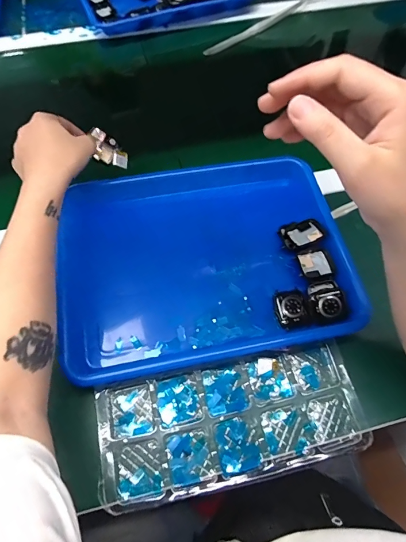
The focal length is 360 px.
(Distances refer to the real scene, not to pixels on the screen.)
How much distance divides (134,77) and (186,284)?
3.303 feet

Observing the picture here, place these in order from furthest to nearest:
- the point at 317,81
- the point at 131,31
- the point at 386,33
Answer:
the point at 386,33
the point at 131,31
the point at 317,81

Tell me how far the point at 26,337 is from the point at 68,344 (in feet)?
0.294

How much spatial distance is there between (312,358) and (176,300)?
167 mm

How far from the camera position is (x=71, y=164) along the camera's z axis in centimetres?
35.7

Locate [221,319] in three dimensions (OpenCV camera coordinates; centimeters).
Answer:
(2.0, 5.4, 40.5)

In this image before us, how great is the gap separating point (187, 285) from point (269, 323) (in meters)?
0.108

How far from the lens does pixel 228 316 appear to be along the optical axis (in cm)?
40.6

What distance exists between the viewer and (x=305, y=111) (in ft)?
0.713

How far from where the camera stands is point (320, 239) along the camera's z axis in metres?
0.430

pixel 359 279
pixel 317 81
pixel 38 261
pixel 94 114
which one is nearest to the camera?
pixel 317 81

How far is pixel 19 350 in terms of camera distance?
274 mm

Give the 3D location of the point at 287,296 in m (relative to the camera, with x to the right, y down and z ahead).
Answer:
(0.097, 0.028, 0.408)

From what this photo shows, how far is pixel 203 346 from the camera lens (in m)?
0.388

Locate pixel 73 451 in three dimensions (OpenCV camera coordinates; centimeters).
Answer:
(-16.4, 22.7, 45.2)

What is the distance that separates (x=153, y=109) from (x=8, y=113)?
65.2 cm

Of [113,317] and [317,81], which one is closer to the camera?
[317,81]

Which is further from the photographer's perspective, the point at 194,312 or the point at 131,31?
the point at 131,31

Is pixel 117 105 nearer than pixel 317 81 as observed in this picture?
No

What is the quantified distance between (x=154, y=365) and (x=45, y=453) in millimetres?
146

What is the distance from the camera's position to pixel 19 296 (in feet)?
0.981

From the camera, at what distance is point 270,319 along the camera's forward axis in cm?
40.1

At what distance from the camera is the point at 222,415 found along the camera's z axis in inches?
14.32
